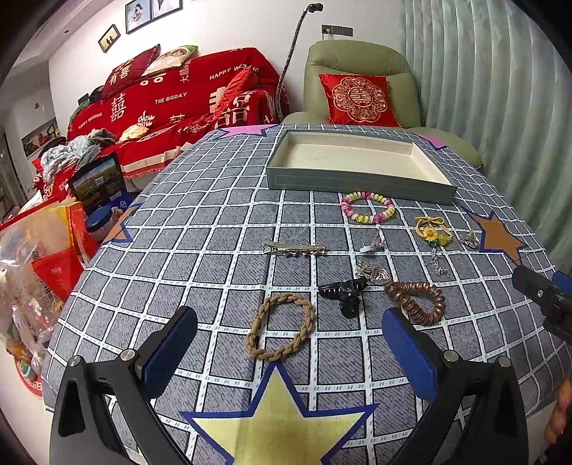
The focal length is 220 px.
- Please tell me the depth of the empty grey tray located at column 357, row 178 as seen from the camera. Use a full sentence.
- The estimated depth of the empty grey tray located at column 357, row 178 from the camera is 27.8 cm.
- At what distance from the camera does pixel column 296, row 149 appear? Use a full sentence.
- In this image, the depth of pixel column 296, row 149 is roughly 42.4 cm.
- Where along the depth axis is the red-draped sofa located at column 171, row 104, counting from the camera? Use a full sentence.
- The red-draped sofa located at column 171, row 104 sits 131.0 cm from the camera.
- Which one is farther, camera-wise: pixel column 450, row 277 or pixel column 379, row 381? Use a full sentence.
- In this photo, of pixel column 450, row 277 and pixel column 379, row 381, the more distant one is pixel column 450, row 277.
- I'm checking: pixel column 194, row 300 further than 9.5 cm from the camera?
- Yes.
- Where along the depth axis is pixel column 370, row 382, counting from the camera? Use a full sentence.
- The z-distance from the camera to pixel column 370, row 382 is 12.7 cm.
- Which of pixel column 381, row 156 and pixel column 274, row 88 is at the greater distance from the camera? Use a full sentence.
- Of pixel column 381, row 156 and pixel column 274, row 88, the more distant from the viewpoint is pixel column 274, row 88.
